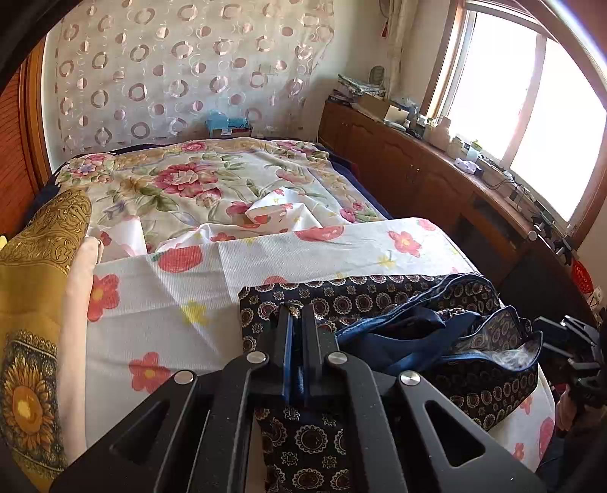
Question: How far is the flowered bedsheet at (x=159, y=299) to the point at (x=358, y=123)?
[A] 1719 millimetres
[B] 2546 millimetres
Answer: A

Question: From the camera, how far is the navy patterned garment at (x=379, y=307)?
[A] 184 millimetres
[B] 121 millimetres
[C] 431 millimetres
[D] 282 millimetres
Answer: A

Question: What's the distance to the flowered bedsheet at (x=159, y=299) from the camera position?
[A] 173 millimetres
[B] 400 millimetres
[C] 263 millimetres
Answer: A

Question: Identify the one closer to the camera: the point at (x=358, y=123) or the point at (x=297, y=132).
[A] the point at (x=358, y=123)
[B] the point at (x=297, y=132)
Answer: A

